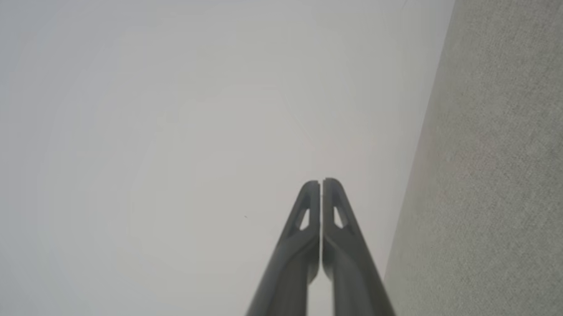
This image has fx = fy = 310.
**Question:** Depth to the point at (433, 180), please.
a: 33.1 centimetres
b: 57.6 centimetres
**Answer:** a: 33.1 centimetres

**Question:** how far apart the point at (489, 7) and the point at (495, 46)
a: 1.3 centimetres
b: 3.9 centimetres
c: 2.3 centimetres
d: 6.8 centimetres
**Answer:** b: 3.9 centimetres

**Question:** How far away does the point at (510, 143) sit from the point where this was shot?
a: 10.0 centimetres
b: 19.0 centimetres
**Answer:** b: 19.0 centimetres

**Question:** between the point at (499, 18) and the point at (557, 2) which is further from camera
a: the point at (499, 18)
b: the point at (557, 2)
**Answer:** a: the point at (499, 18)

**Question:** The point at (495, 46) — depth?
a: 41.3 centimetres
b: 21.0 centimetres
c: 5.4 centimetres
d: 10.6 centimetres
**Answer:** b: 21.0 centimetres

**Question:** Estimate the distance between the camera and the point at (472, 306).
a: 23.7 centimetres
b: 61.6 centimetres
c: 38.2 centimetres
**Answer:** a: 23.7 centimetres

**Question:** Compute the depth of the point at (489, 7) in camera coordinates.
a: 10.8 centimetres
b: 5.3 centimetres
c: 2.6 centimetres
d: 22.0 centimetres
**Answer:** d: 22.0 centimetres

